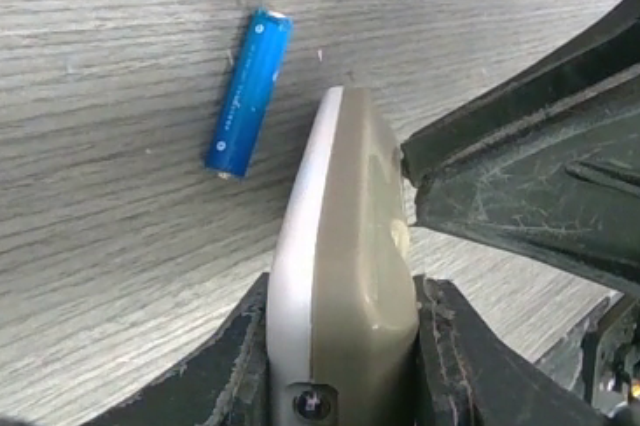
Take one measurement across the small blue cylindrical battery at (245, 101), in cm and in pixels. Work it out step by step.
Actual size ≈ 4.2 cm
Edge pixels: (222, 174), (275, 13)
Apparent size = √((275 - 222)² + (174 - 13)²) = 169 px
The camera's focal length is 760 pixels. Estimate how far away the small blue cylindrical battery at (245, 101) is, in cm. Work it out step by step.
Depth = focal length × actual size / apparent size = 760 × 4.2 / 169 = 18.9 cm
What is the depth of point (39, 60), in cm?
14.9
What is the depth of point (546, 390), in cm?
8.9
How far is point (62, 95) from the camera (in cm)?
15.4
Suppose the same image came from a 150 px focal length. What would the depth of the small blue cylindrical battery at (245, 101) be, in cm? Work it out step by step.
Depth = focal length × actual size / apparent size = 150 × 4.2 / 169 = 3.7 cm
